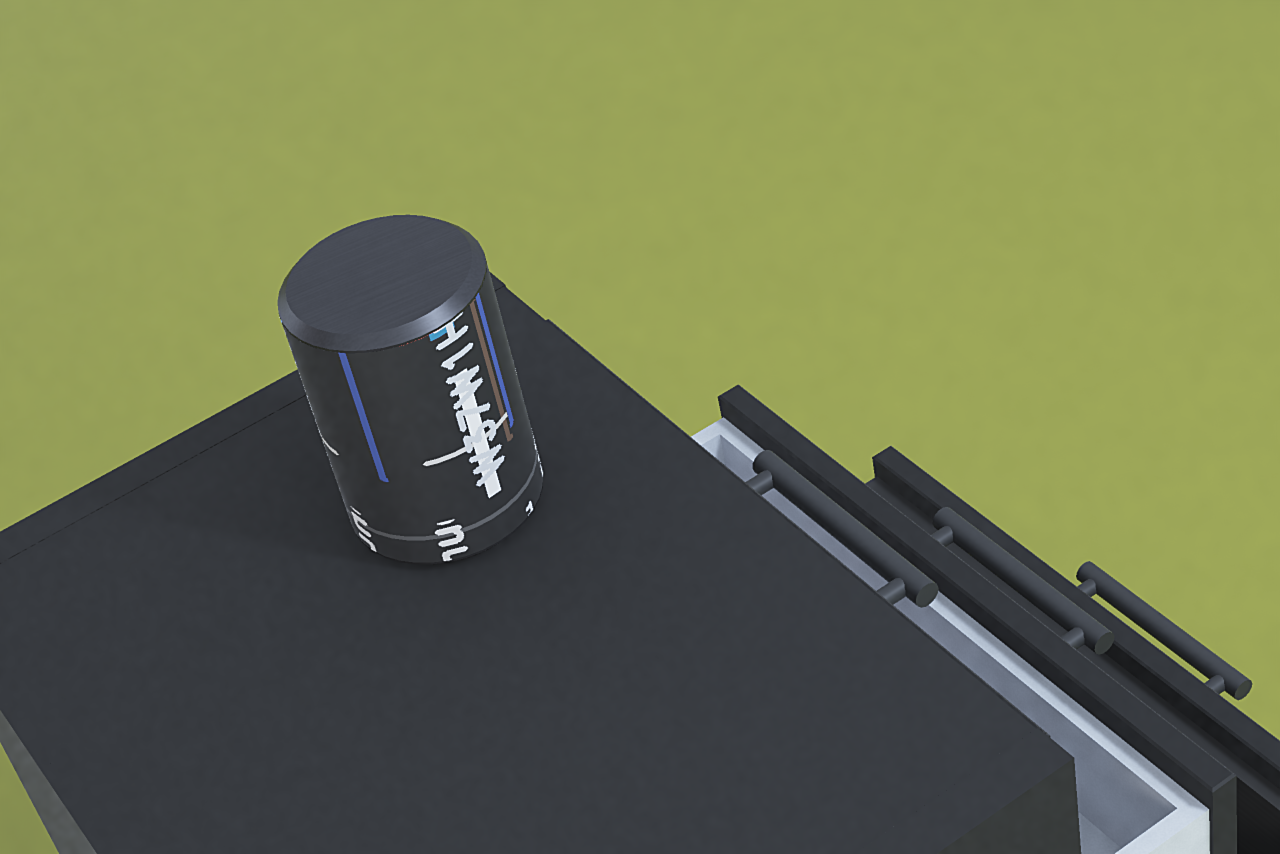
Q: Would you say the can at pixel (413, 387) or pixel (975, 270) is farther from the camera? Tell me briefly.
A: The farther one is pixel (975, 270).
Q: As seen in the photo, which lies farther from the camera: pixel (107, 203) or pixel (1025, 388)? Tell me briefly.
A: That would be pixel (107, 203).
Q: How far is pixel (975, 270) from the can at pixel (413, 387)? Give it in cm. Tell me briefly.
A: It's about 94 cm.
